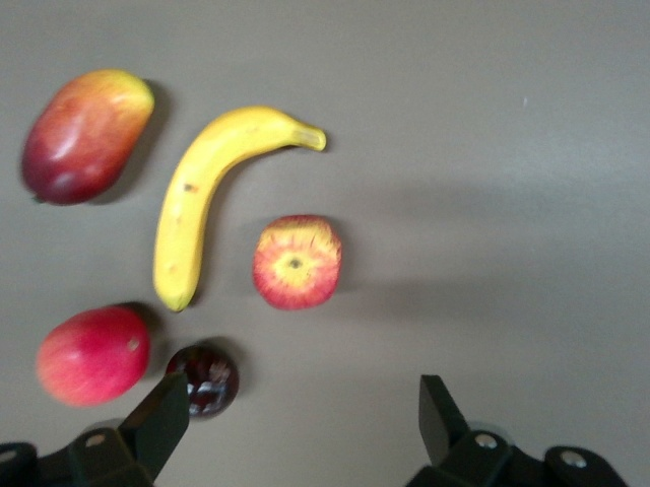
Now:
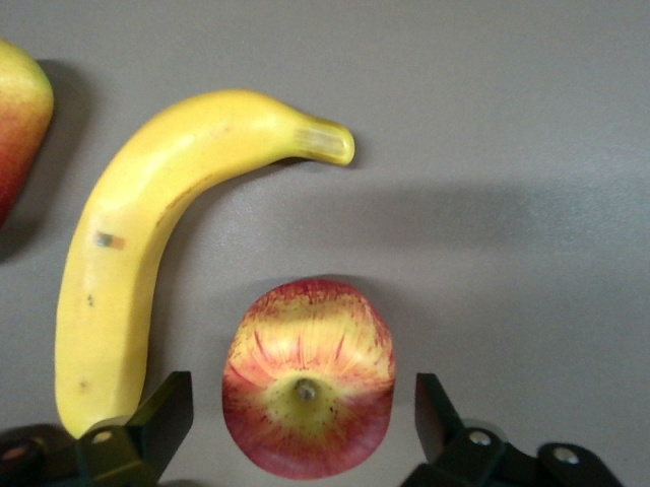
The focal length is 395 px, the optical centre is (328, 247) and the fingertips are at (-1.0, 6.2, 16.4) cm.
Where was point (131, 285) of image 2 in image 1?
[200, 213]
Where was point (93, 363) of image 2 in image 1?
[178, 256]
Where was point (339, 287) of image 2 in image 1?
[314, 217]
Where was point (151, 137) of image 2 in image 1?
[213, 132]
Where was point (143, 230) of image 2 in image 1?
[208, 183]
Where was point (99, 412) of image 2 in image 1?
[179, 283]
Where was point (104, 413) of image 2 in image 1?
[182, 284]
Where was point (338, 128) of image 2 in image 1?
[317, 130]
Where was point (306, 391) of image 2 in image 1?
[295, 263]
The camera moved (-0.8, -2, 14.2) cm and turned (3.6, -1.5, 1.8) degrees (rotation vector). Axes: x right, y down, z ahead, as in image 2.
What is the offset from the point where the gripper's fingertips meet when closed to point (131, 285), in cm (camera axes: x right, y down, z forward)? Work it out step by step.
Match in image 1: (200, 213)
Lens distortion: small
Without the rotation = (200, 213) rotated by (-3.6, 1.5, -1.8) degrees = (211, 242)
Disparity in x = 211 - 131 = 80 px
Pixels from centre = 211 - 328 = -117 px
Depth = (focal length * move right - pixels from centre * move ahead) / disparity = (395 * (-0.8) - (-117) * 14.2) / 80 = (-316 - (-1661.4)) / 80 = 1345.4 / 80 = 16.8 cm
Right of the camera = (x - centre x) * depth / focal length = (131 - 328) * 16.8 / 395 = -8.4 cm
Down from the camera = (y - centre y) * depth / focal length = (285 - 247) * 16.8 / 395 = 1.6 cm
Offset = (right, down, depth) - fingertips = (-8.4, 1.6, 16.8) - (-1.0, 6.2, 16.4) = (-7.4, -4.6, 0.4) cm
If I closed now, would that point be between the fingertips? no
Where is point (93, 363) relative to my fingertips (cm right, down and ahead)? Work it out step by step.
Match in image 1: (178, 256)
Lens distortion: small
Without the rotation = (178, 256) rotated by (-3.6, 1.5, -1.8) degrees = (190, 285)
Disparity in x = 190 - 93 = 97 px
Pixels from centre = 190 - 328 = -138 px
Depth = (focal length * move right - pixels from centre * move ahead) / disparity = (395 * (-0.8) - (-138) * 14.2) / 97 = (-316 - (-1959.6)) / 97 = 1643.6 / 97 = 16.9 cm
Right of the camera = (x - centre x) * depth / focal length = (93 - 328) * 16.9 / 395 = -10.1 cm
Down from the camera = (y - centre y) * depth / focal length = (363 - 247) * 16.9 / 395 = 5.0 cm
Offset = (right, down, depth) - fingertips = (-10.1, 5.0, 16.9) - (-1.0, 6.2, 16.4) = (-9.1, -1.2, 0.5) cm
If I closed now, would that point be between the fingertips? no
